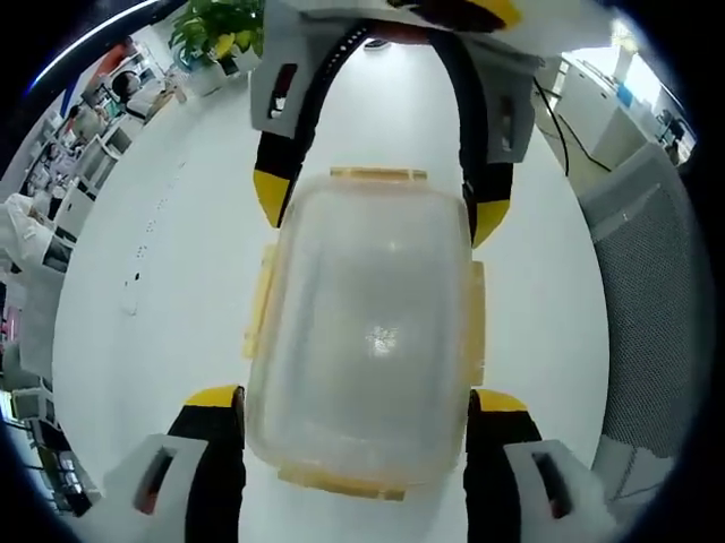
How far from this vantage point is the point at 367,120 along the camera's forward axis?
26.8 centimetres

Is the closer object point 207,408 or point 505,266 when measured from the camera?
point 207,408

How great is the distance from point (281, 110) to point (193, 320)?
212 millimetres

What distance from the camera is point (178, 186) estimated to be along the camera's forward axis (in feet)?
0.910

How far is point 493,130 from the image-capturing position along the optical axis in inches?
2.99

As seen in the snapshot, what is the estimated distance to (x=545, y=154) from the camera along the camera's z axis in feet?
0.761

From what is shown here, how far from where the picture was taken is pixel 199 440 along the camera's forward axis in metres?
0.051

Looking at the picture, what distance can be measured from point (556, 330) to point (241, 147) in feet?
1.446

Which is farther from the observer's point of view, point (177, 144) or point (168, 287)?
point (177, 144)

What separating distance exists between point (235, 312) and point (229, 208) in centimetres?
12.5

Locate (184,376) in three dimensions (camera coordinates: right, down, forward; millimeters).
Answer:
(-173, 96, 178)

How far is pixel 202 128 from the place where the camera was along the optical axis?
33.9 centimetres

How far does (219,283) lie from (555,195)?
395 millimetres

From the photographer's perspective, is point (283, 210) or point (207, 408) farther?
point (283, 210)

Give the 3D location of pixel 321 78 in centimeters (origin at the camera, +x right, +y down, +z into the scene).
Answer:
(-1.4, -7.7, 6.7)

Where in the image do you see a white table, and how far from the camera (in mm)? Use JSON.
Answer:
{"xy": [159, 283], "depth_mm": 219}

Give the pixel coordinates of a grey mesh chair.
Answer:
[651, 306]

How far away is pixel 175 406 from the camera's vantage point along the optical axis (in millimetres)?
167

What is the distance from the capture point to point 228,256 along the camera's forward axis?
217 millimetres
